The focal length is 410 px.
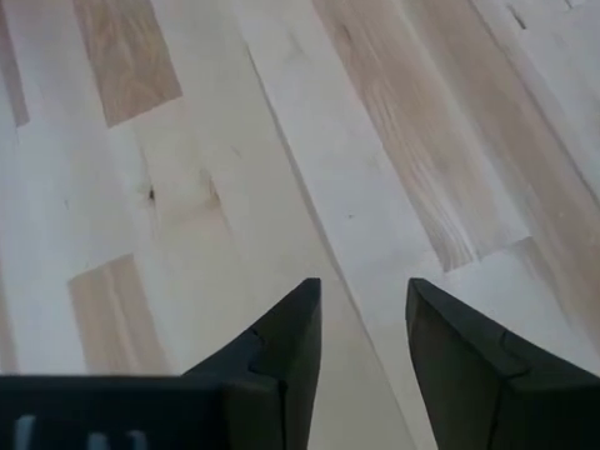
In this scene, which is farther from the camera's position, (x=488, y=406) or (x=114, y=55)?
(x=114, y=55)

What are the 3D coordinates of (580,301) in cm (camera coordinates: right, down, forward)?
(12.3, 3.4, 16.8)

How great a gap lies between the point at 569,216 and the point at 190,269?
0.597 ft

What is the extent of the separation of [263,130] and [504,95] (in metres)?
0.125

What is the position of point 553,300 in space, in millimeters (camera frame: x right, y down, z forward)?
(112, 33, 170)

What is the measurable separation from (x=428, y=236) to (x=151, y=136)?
157mm

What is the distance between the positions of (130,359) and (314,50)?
0.608ft

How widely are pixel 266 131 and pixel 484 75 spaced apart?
0.381ft

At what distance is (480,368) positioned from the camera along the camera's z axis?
0.208 ft

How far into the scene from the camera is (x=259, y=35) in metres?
0.232

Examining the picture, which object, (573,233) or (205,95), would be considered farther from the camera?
(205,95)

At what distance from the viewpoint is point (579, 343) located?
0.164 m

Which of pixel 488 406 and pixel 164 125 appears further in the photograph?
pixel 164 125

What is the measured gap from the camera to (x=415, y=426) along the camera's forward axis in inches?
6.65

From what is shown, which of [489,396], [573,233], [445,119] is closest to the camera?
[489,396]

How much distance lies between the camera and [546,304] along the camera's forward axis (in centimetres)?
17.0

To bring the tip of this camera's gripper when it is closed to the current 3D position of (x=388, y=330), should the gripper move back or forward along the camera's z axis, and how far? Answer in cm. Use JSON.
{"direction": "forward", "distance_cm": 7.2}

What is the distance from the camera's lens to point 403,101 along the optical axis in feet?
0.676

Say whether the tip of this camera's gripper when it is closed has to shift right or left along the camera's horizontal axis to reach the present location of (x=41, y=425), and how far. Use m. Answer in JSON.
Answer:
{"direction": "left", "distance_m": 0.041}

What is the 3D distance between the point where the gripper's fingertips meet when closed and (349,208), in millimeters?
94

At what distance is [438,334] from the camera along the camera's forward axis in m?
0.081

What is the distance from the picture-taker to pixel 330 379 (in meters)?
0.180

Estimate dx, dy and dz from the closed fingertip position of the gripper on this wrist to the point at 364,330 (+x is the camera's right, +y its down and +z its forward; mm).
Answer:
(11, 28, 74)

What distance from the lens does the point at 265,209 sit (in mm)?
206

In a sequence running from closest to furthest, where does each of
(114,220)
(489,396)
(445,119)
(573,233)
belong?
1. (489,396)
2. (573,233)
3. (445,119)
4. (114,220)

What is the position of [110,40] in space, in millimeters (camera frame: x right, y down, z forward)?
(-113, -110, 250)

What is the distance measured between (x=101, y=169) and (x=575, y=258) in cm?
24.3
